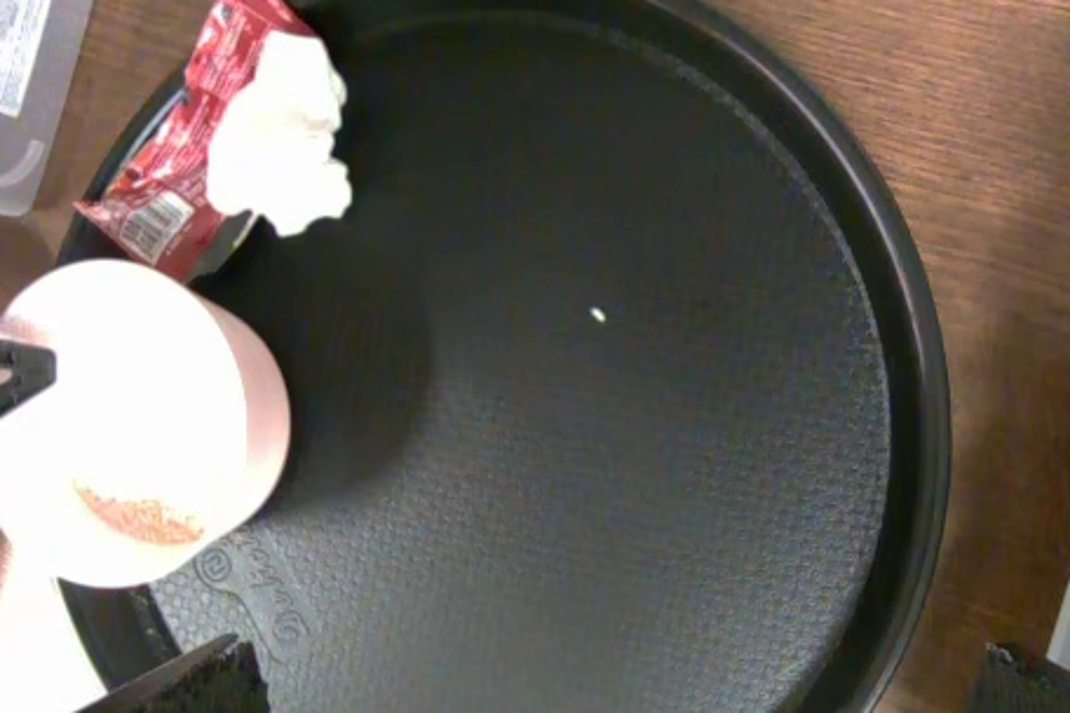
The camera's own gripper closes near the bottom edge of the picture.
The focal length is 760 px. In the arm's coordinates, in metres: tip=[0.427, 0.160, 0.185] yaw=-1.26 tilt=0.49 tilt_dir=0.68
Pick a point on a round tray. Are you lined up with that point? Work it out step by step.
Round tray: pixel (571, 578)
Spot straight below the gripper: (713, 511)
Error right in the picture ≈ -0.054 m
Error up in the picture ≈ -0.027 m
Picture right, in the arm's axes = (cos(yaw), sin(yaw)) = (cos(-1.26), sin(-1.26)) = (0.306, -0.952)
Picture up, in the arm's axes = (-sin(yaw), cos(yaw)) = (0.952, 0.306)
Move = error right × picture right + error up × picture up = -0.054 × (0.306, -0.952) + (-0.027) × (0.952, 0.306) = (-0.042, 0.043) m
Target = tip + move = (0.427, 0.160) + (-0.042, 0.043) = (0.385, 0.203) m
Distance to move = √((-0.042)² + 0.043²) = 0.060 m
Lined up (within 0.02 m)? 0.060 ≥ 0.02, so no
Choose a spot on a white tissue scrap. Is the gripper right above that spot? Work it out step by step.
White tissue scrap: pixel (275, 177)
Spot straight below the gripper: (713, 511)
Error right in the picture ≈ -0.161 m
Error up in the picture ≈ 0.123 m
Picture right, in the arm's axes = (cos(yaw), sin(yaw)) = (cos(-1.26), sin(-1.26)) = (0.306, -0.952)
Picture up, in the arm's axes = (-sin(yaw), cos(yaw)) = (0.952, 0.306)
Move = error right × picture right + error up × picture up = -0.161 × (0.306, -0.952) + 0.123 × (0.952, 0.306) = (0.068, 0.191) m
Target = tip + move = (0.427, 0.160) + (0.068, 0.191) = (0.495, 0.351) m
Distance to move = √(0.068² + 0.191²) = 0.203 m
Lined up (within 0.02 m)? 0.203 ≥ 0.02, so no
